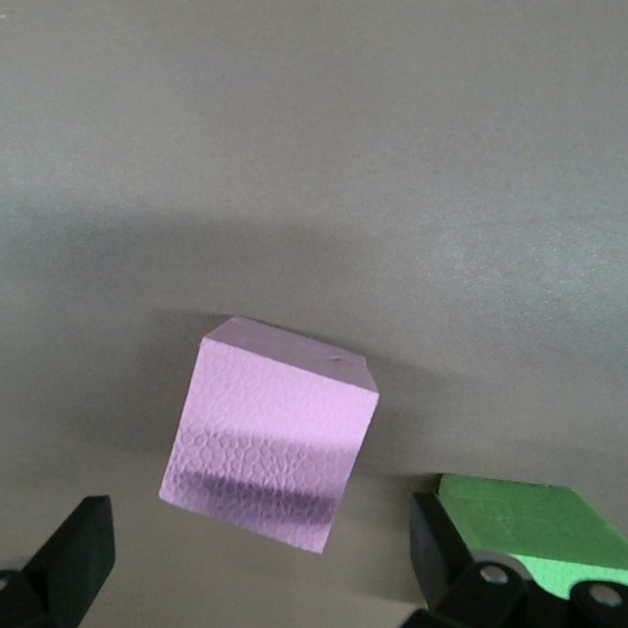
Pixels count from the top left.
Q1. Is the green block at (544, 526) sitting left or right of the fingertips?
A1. Right.

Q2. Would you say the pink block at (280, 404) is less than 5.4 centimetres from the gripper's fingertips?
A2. Yes.

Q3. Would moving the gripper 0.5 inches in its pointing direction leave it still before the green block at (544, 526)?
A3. Yes.

